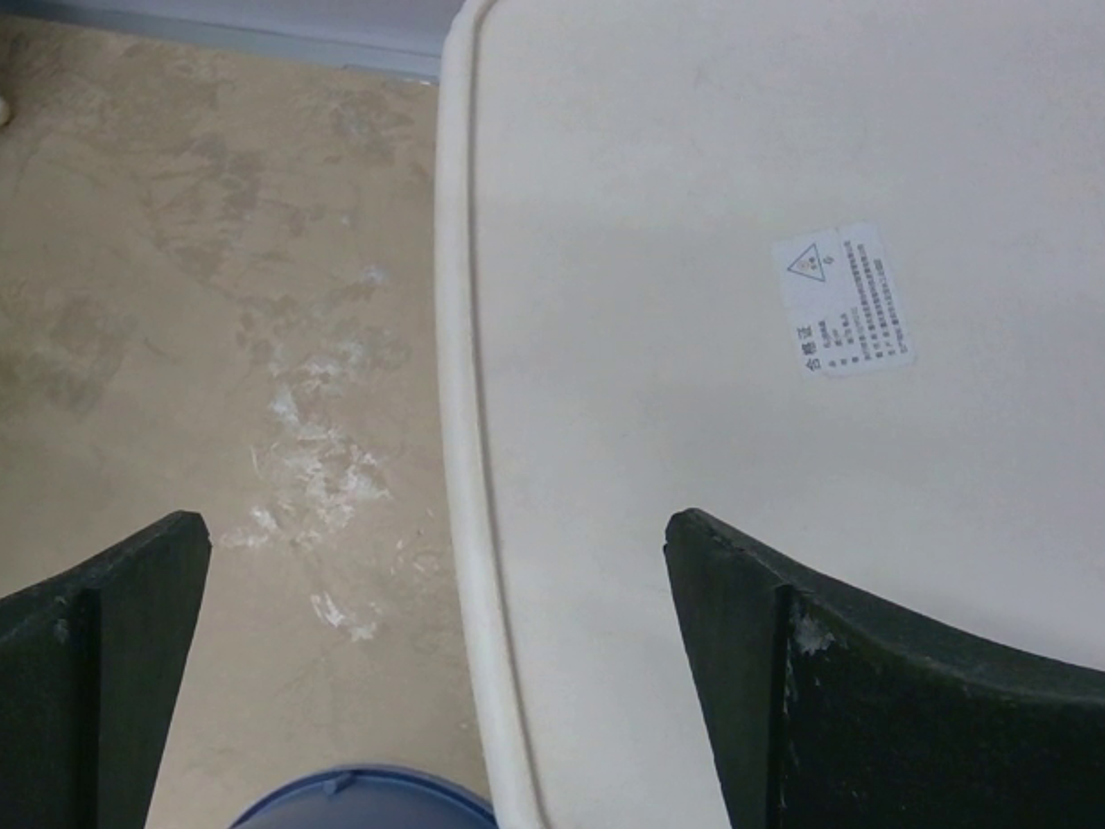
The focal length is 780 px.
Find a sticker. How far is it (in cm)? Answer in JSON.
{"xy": [849, 322], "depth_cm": 23.2}
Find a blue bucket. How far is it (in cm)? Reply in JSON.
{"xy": [363, 811], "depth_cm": 38.0}
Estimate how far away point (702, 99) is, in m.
0.263
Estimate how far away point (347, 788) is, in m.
0.413
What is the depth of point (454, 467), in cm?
25.8
